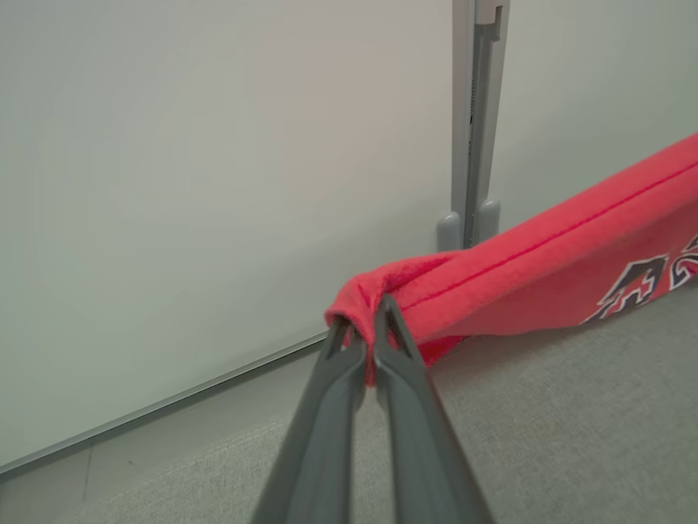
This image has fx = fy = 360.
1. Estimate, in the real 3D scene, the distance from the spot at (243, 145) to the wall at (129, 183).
11.7 cm
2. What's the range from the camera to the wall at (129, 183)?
36.9 cm
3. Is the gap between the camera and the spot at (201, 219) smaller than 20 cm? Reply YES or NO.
NO
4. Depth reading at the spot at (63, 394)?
51.3 cm
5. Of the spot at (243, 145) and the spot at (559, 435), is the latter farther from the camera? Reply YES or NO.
NO
